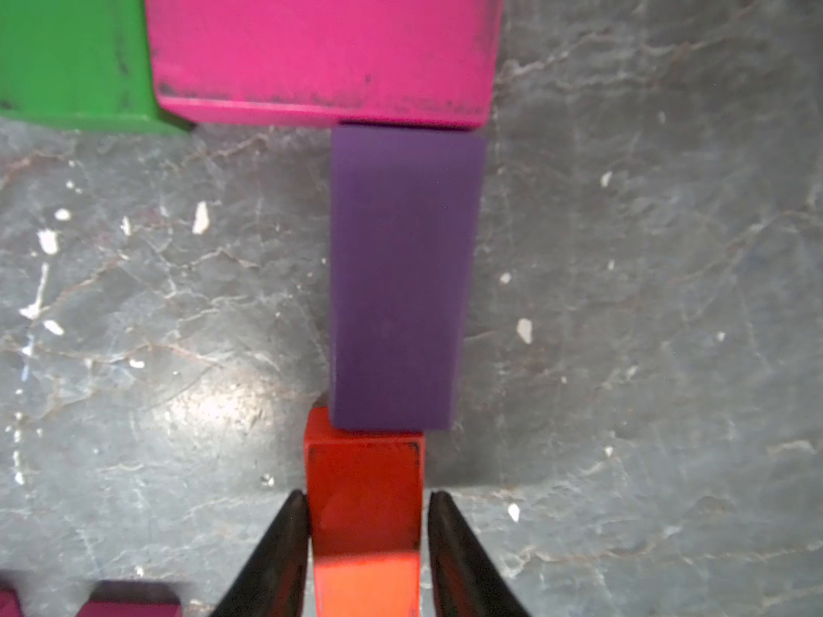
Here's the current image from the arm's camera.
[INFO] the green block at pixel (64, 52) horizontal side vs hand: left
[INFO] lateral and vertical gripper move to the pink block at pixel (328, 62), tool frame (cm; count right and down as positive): [-0.9, -9.7]
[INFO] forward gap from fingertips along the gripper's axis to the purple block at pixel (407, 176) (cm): 0.7
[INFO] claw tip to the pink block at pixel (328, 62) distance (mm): 97
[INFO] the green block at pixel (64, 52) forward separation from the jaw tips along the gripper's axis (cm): 0.8
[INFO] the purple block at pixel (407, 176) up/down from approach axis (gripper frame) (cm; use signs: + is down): -7.9
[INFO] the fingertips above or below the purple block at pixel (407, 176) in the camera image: below
